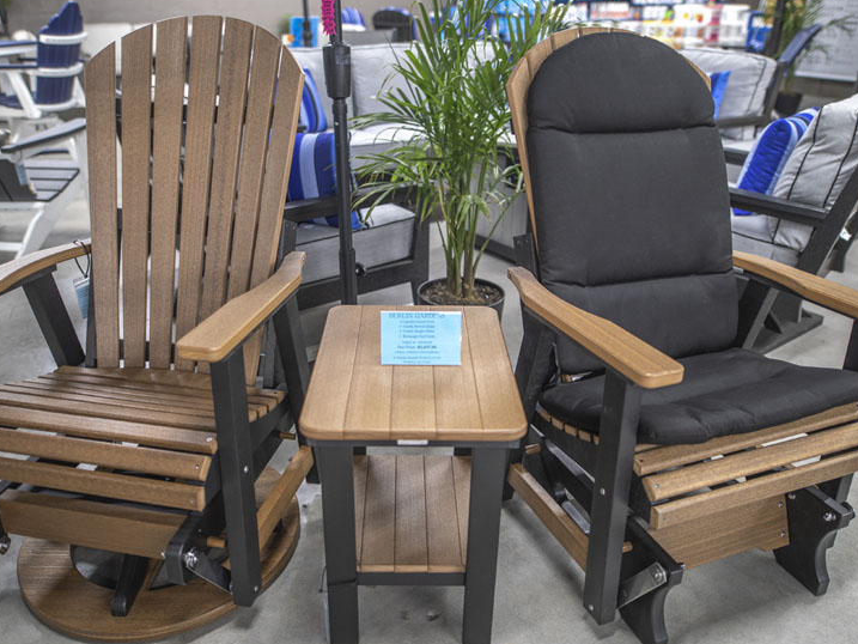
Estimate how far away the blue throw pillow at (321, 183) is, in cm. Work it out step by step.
Endpoints: (298, 132), (333, 226)
Actual size ≈ 32.7 cm
Size in pixels = sqrt((333 - 298)^2 + (226 - 132)^2) = 100 px
Focal length ≈ 660 px
Distance = focal length * actual size / size in pixels = 660 * 32.7 / 100 = 215.8 cm
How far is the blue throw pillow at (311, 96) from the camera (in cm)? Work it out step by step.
Endpoints: (309, 69), (308, 132)
Actual size ≈ 33.1 cm
Size in pixels = sqrt((309 - 308)^2 + (132 - 69)^2) = 63 px
Distance = focal length * actual size / size in pixels = 660 * 33.1 / 63 = 346.8 cm
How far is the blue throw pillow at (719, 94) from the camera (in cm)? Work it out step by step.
Endpoints: (728, 70), (714, 117)
Actual size ≈ 29.7 cm
Size in pixels = sqrt((728 - 714)^2 + (117 - 70)^2) = 49 px
Distance = focal length * actual size / size in pixels = 660 * 29.7 / 49 = 400.0 cm
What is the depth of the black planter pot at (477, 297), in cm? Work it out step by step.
Endpoints: (418, 286), (504, 302)
Actual size ≈ 32.8 cm
Size in pixels = sqrt((504 - 418)^2 + (302 - 286)^2) = 87 px
Distance = focal length * actual size / size in pixels = 660 * 32.8 / 87 = 248.8 cm
